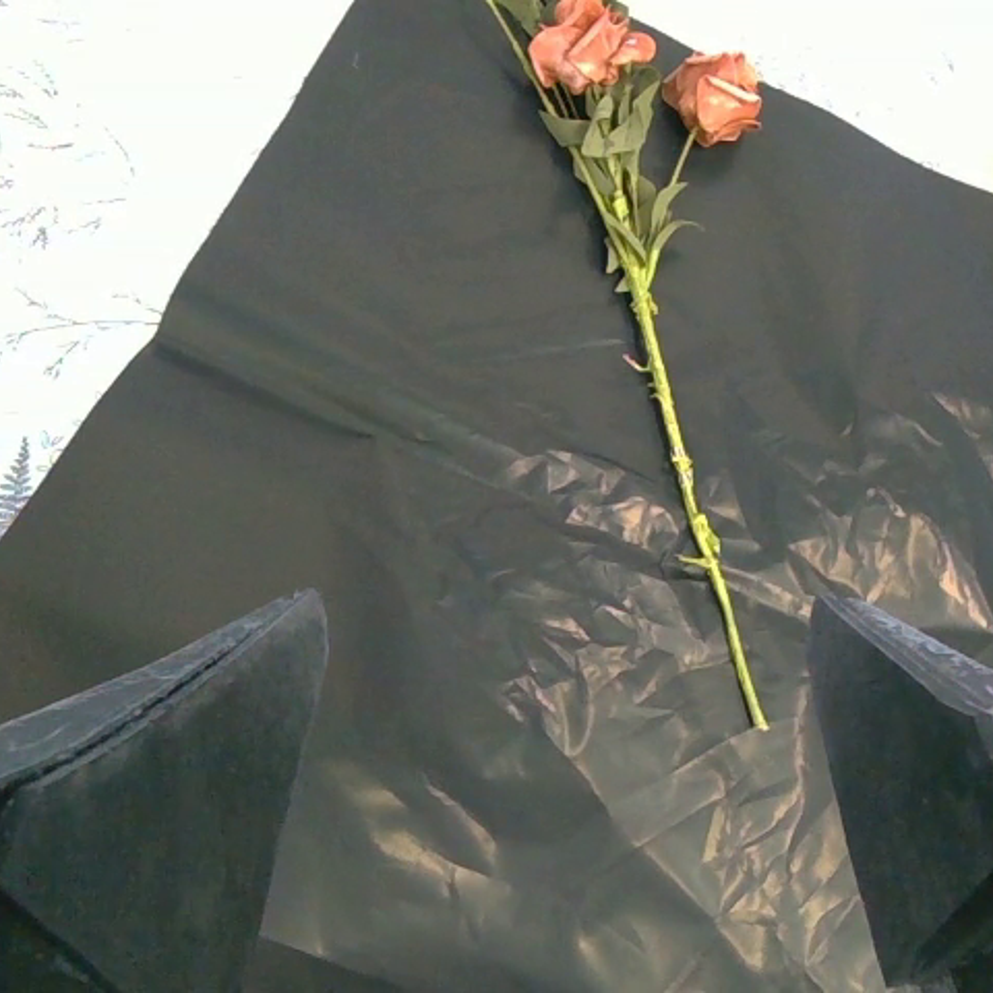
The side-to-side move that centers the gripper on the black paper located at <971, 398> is 20.6 cm to the right.
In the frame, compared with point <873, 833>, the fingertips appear higher.
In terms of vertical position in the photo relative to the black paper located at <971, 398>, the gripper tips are further down.
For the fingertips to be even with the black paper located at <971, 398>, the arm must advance 25.7 cm.
